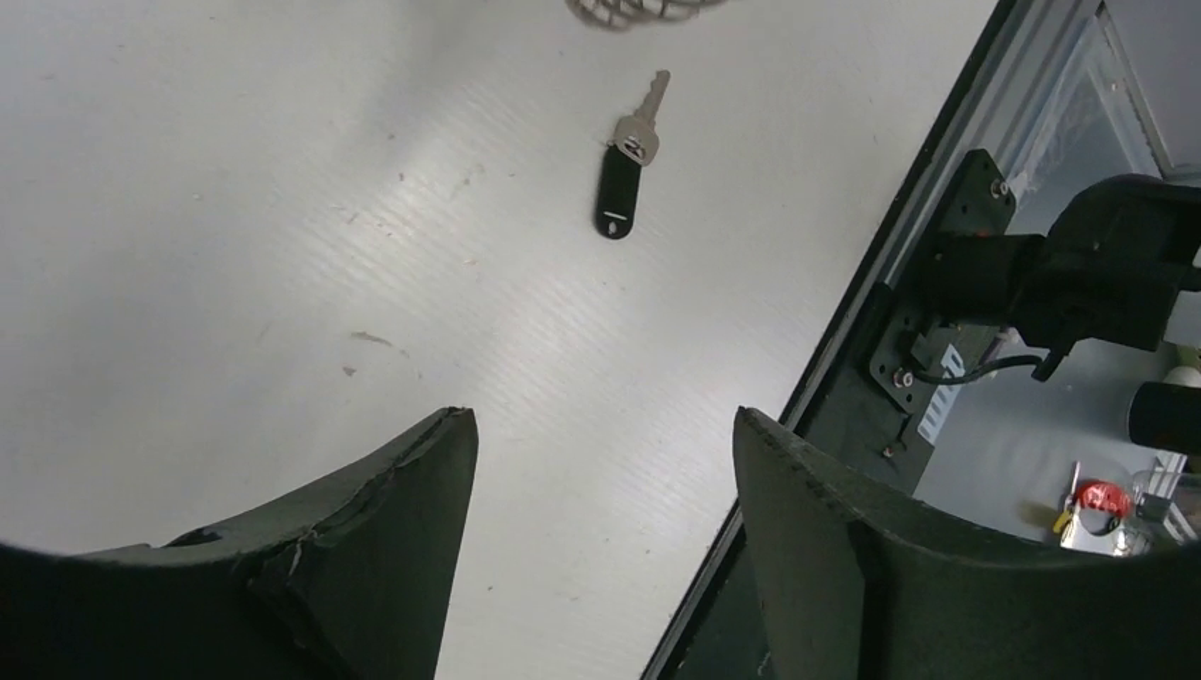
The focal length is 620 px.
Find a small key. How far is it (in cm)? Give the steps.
Location: (632, 152)
Opposite edges: (604, 234), (657, 73)
Size in the image = √((657 - 604)² + (234 - 73)²) = 169 px
Real size ≈ 8.8 cm
Distance from the camera = focal length × real size / size in the image = 620 × 8.8 / 169 = 32.3 cm
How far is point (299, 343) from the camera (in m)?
0.251
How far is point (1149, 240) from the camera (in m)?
0.323
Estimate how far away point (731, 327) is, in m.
0.357
